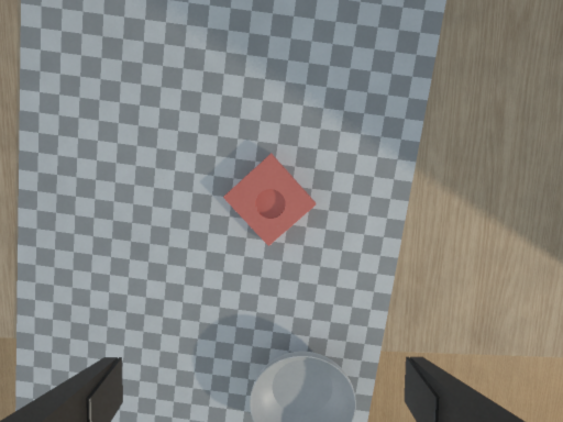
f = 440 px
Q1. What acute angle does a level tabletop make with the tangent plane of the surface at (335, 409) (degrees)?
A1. 39

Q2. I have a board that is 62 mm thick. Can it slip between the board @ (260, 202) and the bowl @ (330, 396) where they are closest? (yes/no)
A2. Yes

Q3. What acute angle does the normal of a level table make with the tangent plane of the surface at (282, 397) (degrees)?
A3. 89

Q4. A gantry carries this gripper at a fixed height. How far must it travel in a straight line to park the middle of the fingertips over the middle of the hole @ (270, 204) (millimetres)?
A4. 16

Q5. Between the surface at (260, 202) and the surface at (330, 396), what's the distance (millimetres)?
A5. 232

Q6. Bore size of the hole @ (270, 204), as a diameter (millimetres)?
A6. 30

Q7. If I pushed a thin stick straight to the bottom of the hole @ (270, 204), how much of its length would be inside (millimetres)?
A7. 6

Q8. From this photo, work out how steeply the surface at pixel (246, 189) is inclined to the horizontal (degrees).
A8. 0

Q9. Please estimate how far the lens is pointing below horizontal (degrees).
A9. 79

